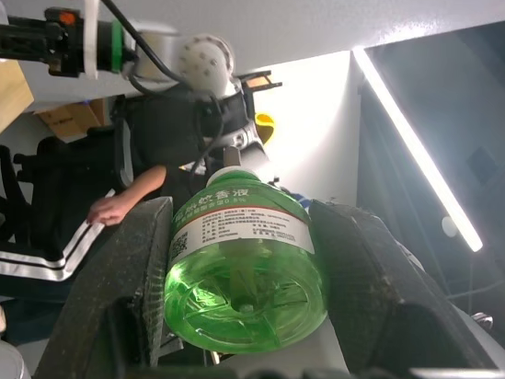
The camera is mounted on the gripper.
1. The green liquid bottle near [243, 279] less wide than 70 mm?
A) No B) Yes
B)
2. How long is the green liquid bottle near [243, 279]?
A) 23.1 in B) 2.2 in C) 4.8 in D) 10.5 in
B)
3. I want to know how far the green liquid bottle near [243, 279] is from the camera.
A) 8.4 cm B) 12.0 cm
A)
